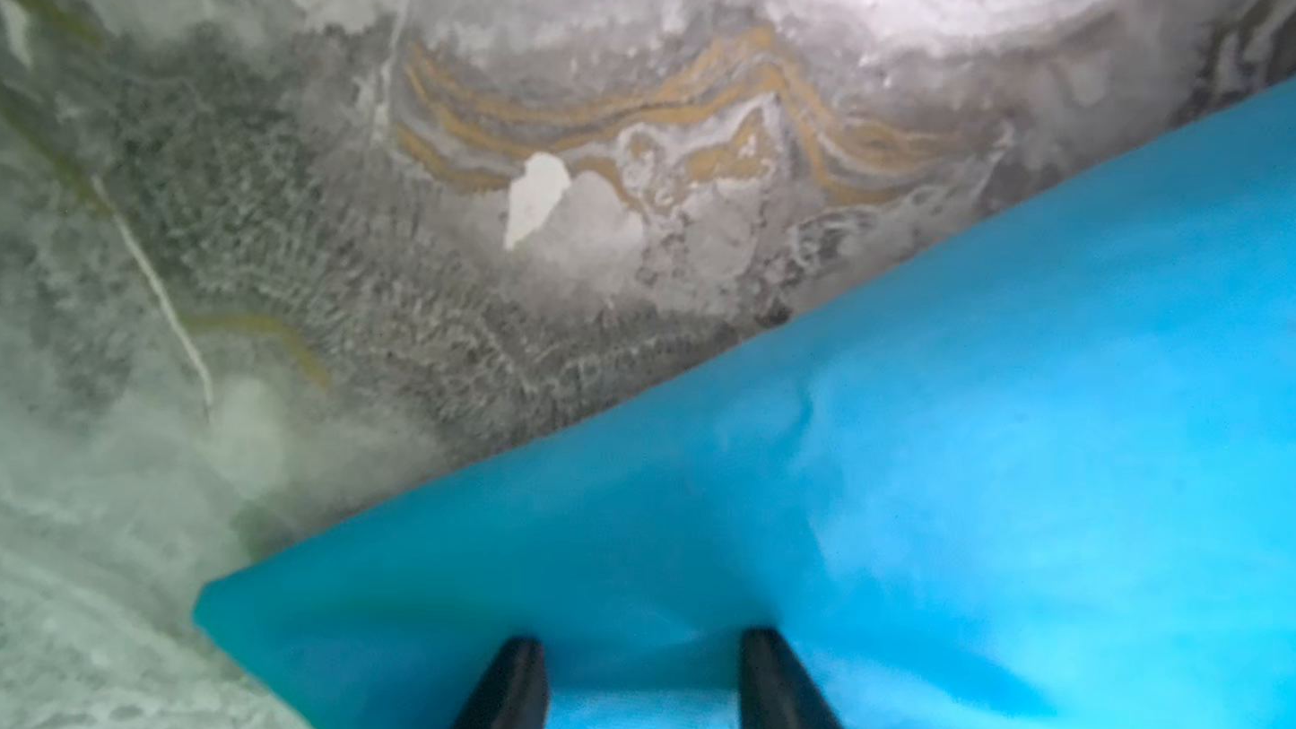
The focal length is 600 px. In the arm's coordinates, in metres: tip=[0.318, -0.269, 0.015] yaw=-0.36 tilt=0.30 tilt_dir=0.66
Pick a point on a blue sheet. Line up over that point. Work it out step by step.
Blue sheet: at (1268, 429)
Spot straight below the gripper: (640, 655)
Error right in the picture: about 0.089 m
Error up in the picture: about 0.036 m
Picture right, in the arm's axes = (cos(yaw), sin(yaw)) = (cos(-0.36), sin(-0.36)) = (0.936, -0.352)
Picture up, in the arm's axes = (-sin(yaw), cos(yaw)) = (0.352, 0.936)
Move = error right * picture right + error up * picture up = 0.089 * (0.936, -0.352) + 0.036 * (0.352, 0.936) = (0.096, 0.002) m
Target = tip + move = (0.318, -0.269) + (0.096, 0.002) = (0.414, -0.267) m
Length of the move = sqrt(0.096^2 + 0.002^2) = 0.096 m
Lined up before moving (within 0.02 m)? 0.096 >= 0.02, so no
